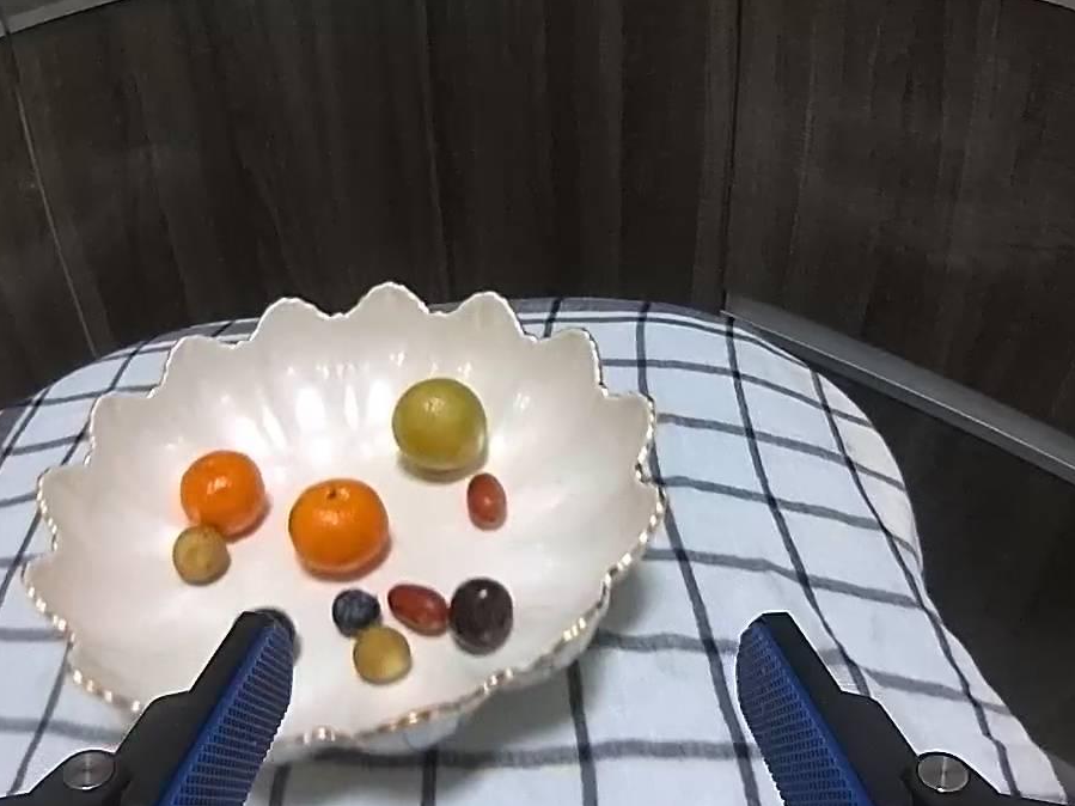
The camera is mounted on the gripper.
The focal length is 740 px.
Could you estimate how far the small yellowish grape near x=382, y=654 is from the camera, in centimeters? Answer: ~27.7 cm.
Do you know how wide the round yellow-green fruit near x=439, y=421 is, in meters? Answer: ~0.048 m.
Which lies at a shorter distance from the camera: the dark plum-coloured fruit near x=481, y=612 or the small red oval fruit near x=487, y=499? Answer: The dark plum-coloured fruit.
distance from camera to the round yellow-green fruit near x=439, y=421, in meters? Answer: ~0.362 m.
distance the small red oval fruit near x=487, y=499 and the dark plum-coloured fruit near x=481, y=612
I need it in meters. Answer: ~0.073 m.
